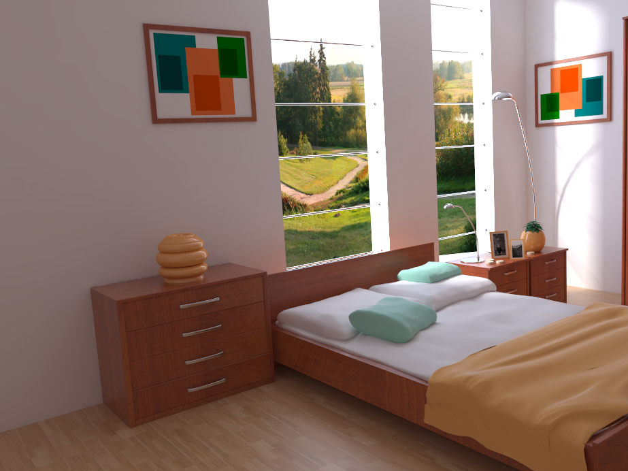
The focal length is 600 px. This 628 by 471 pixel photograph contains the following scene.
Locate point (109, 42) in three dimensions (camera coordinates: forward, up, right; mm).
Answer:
(3061, 978, -1039)

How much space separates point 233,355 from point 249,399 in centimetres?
24

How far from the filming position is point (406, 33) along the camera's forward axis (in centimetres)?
427

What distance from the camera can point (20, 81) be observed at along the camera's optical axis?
2835 mm

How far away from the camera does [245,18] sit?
11.5 feet

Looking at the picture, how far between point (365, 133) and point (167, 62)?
140 inches

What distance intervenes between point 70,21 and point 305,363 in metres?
2.07

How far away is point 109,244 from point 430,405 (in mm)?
1804

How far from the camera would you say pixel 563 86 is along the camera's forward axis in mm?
4850

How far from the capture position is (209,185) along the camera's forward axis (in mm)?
3453

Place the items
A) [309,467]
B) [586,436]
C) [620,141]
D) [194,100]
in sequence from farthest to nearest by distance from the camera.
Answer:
[620,141] → [194,100] → [309,467] → [586,436]

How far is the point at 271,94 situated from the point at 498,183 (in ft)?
7.48

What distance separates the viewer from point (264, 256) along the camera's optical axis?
370 cm

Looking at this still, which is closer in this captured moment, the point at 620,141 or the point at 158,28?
the point at 158,28

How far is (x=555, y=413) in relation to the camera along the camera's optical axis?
201 cm

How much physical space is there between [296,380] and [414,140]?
79.2 inches

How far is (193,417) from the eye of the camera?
2.93 meters

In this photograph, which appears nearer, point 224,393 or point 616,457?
point 616,457

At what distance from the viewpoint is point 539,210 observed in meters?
5.18

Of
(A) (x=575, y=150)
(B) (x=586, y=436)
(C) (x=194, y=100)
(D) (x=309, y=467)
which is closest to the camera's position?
(B) (x=586, y=436)

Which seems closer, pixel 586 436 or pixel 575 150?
pixel 586 436

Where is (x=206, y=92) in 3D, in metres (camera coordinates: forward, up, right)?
(3.39, 0.81, -0.60)

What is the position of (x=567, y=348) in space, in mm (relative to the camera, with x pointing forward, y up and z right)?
(2612, -488, 1097)
